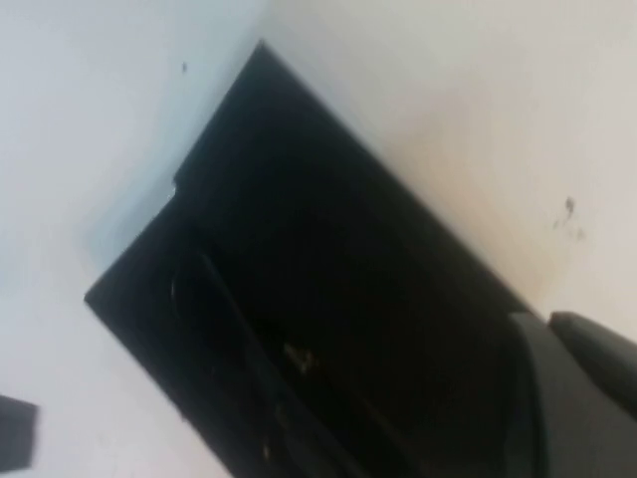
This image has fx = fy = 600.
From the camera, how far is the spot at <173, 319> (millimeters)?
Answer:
Somewhere near 270 millimeters.
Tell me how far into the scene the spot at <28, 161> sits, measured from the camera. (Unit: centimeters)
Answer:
32 centimeters.
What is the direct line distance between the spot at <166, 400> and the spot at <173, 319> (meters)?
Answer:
I'd say 0.05 meters.
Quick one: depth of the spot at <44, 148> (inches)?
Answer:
Close to 12 inches.
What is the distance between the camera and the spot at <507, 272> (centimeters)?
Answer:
I'd say 25 centimeters.
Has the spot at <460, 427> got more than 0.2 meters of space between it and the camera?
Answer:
yes
